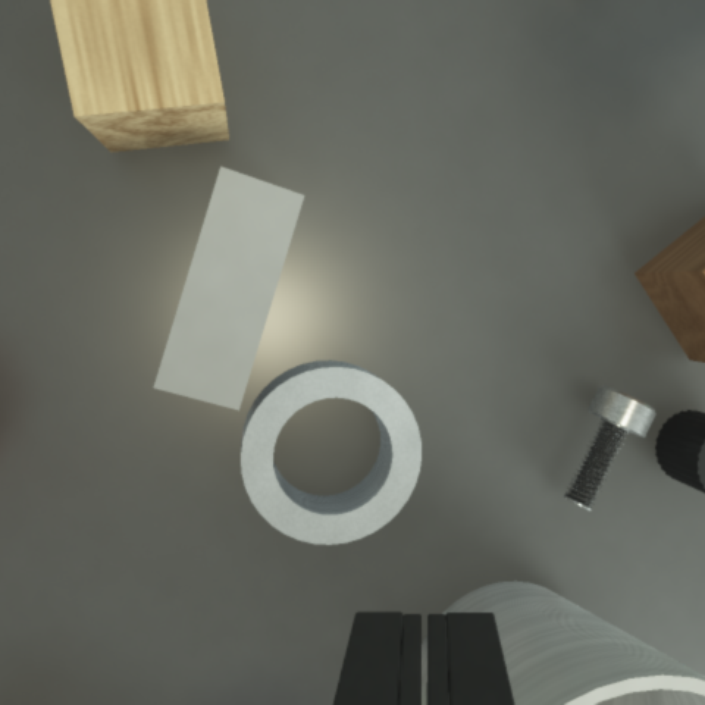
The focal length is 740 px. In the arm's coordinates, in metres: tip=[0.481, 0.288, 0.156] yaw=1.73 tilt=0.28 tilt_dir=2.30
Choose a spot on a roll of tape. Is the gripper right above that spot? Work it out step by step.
Roll of tape: pixel (350, 504)
Where the gripper would land: (329, 456)
Error right in the picture ≈ 0.004 m
Error up in the picture ≈ -0.011 m
Picture right, in the arm's axes = (cos(yaw), sin(yaw)) = (cos(1.73), sin(1.73)) = (-0.159, 0.987)
Picture up, in the arm's axes = (-sin(yaw), cos(yaw)) = (-0.987, -0.159)
Move = error right * picture right + error up * picture up = 0.004 * (-0.159, 0.987) + (-0.011) * (-0.987, -0.159) = (0.010, 0.006) m
New position = tip + move = (0.481, 0.288) + (0.010, 0.006) = (0.491, 0.294) m
Length of the move = sqrt(0.010^2 + 0.006^2) = 0.012 m
Lined up (within 0.02 m)? 0.012 < 0.02, so yes
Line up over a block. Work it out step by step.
Block: pixel (229, 290)
Where the gripper would land: (329, 456)
Error right in the picture ≈ -0.028 m
Error up in the picture ≈ 0.049 m
Picture right, in the arm's axes = (cos(yaw), sin(yaw)) = (cos(1.73), sin(1.73)) = (-0.159, 0.987)
Picture up, in the arm's axes = (-sin(yaw), cos(yaw)) = (-0.987, -0.159)
Move = error right * picture right + error up * picture up = -0.028 * (-0.159, 0.987) + 0.049 * (-0.987, -0.159) = (-0.044, -0.035) m
New position = tip + move = (0.481, 0.288) + (-0.044, -0.035) = (0.437, 0.253) m
Length of the move = sqrt((-0.044)^2 + (-0.035)^2) = 0.056 m
Lined up before moving (within 0.02 m)? 0.056 >= 0.02, so no
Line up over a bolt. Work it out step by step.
Bolt: pixel (617, 422)
Where the gripper would land: (329, 456)
Error right in the picture ≈ 0.083 m
Error up in the picture ≈ 0.010 m
Picture right, in the arm's axes = (cos(yaw), sin(yaw)) = (cos(1.73), sin(1.73)) = (-0.159, 0.987)
Picture up, in the arm's axes = (-sin(yaw), cos(yaw)) = (-0.987, -0.159)
Move = error right * picture right + error up * picture up = 0.083 * (-0.159, 0.987) + 0.010 * (-0.987, -0.159) = (-0.023, 0.080) m
New position = tip + move = (0.481, 0.288) + (-0.023, 0.080) = (0.458, 0.368) m
Length of the move = sqrt((-0.023)^2 + 0.080^2) = 0.083 m
Lined up before moving (within 0.02 m)? 0.083 >= 0.02, so no
